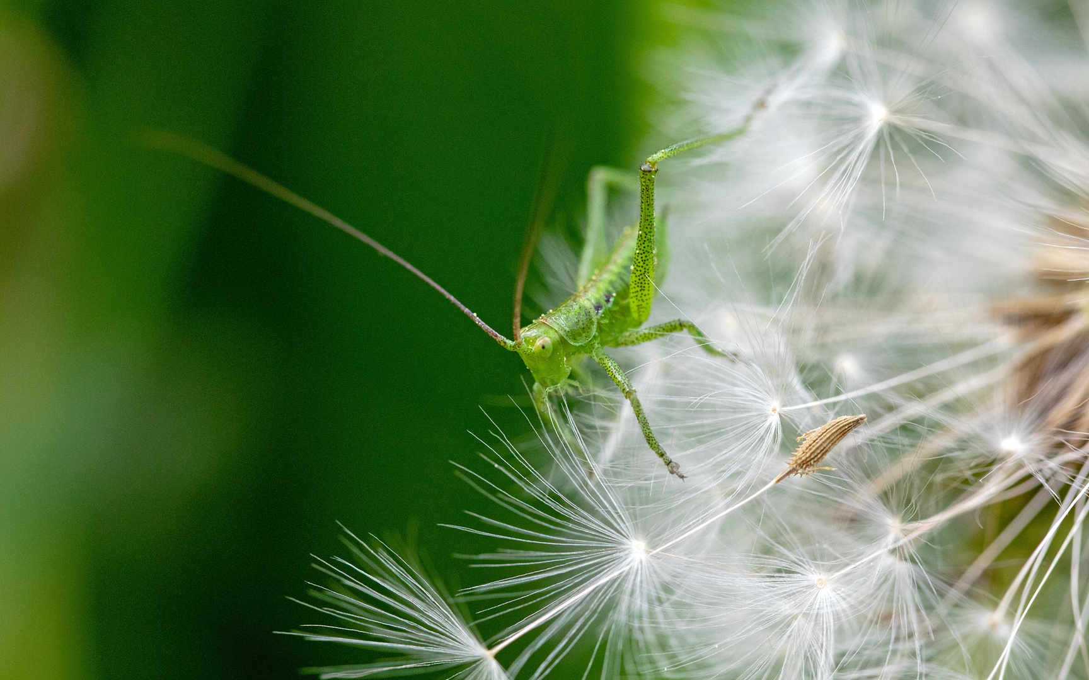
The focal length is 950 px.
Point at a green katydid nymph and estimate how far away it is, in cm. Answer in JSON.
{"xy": [584, 311], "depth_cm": 3.8}
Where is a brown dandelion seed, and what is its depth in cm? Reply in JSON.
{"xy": [819, 445], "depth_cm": 3.1}
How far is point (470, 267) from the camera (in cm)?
4.4
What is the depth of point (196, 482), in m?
0.04
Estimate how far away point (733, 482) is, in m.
0.03
